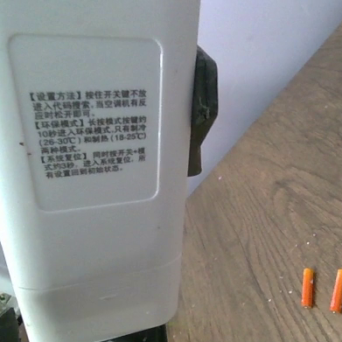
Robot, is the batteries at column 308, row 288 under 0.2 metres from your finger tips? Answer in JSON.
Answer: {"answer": false}
